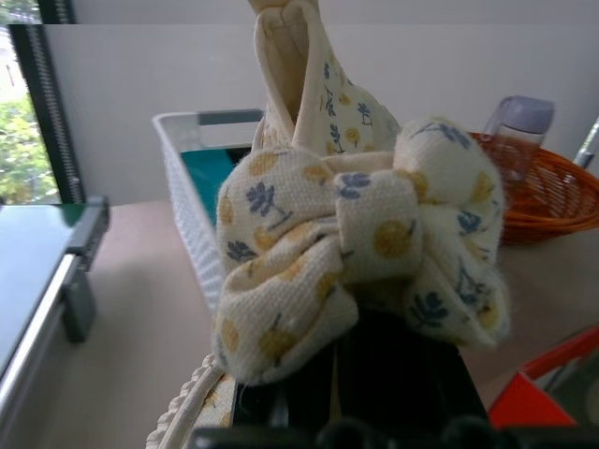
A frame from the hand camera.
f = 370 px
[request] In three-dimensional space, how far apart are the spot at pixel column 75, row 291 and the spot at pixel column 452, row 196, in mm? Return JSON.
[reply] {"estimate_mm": 283}
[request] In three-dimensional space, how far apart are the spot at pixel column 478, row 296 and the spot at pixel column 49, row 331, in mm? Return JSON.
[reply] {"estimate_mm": 251}
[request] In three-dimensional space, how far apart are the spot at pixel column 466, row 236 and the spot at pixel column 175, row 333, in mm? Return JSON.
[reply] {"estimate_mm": 293}
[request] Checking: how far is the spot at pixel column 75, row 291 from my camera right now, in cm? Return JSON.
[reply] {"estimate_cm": 26.8}
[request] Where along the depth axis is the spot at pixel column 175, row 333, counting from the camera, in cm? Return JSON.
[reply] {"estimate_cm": 31.1}
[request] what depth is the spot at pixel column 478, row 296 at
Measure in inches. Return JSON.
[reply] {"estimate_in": 2.5}
